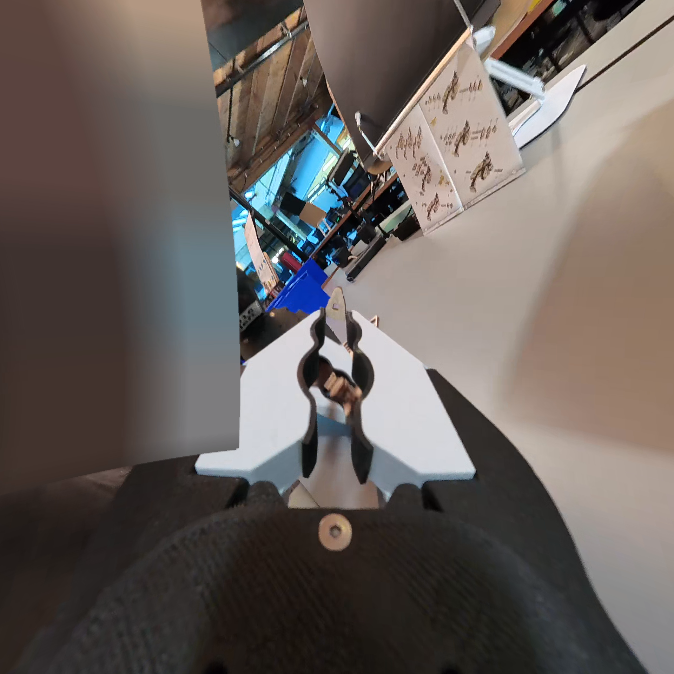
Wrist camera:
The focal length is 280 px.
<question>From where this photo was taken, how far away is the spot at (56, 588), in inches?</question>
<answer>I'd say 8.4 inches.</answer>
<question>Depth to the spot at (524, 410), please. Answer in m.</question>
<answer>Looks like 0.151 meters.</answer>
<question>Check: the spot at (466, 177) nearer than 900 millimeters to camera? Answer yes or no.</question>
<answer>Yes.</answer>
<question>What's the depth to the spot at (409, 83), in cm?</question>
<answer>Depth: 41.3 centimeters.</answer>
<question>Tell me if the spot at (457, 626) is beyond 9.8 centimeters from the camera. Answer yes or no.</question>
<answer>No.</answer>
